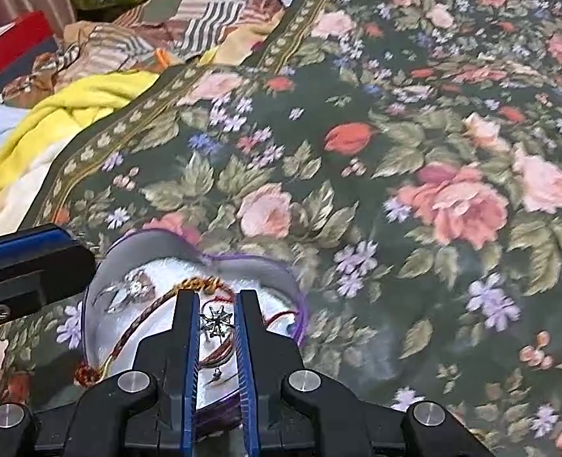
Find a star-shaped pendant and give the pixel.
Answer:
(217, 320)

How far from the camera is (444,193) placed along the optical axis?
8.13 inches

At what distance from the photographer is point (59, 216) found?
9.64 inches

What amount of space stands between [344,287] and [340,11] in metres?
0.409

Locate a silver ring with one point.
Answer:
[128, 292]

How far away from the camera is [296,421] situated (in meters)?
0.073

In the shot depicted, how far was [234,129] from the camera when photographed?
0.905 feet

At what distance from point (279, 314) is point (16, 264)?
0.344 feet

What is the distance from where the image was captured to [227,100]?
0.947 feet

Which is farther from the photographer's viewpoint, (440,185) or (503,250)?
(440,185)

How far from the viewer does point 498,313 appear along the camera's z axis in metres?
0.169

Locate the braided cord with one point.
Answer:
[125, 339]

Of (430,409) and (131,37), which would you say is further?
(131,37)

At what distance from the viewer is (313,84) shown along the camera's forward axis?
0.956 ft

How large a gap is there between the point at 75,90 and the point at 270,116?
26.6 cm

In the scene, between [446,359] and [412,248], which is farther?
[412,248]

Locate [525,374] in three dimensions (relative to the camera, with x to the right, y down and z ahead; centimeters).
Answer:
(11.9, 6.9, 15.7)

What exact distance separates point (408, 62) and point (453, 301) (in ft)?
1.210

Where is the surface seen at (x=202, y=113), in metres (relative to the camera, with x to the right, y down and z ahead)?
(-0.056, -0.084, 0.284)

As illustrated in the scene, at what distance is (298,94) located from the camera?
11.24 inches
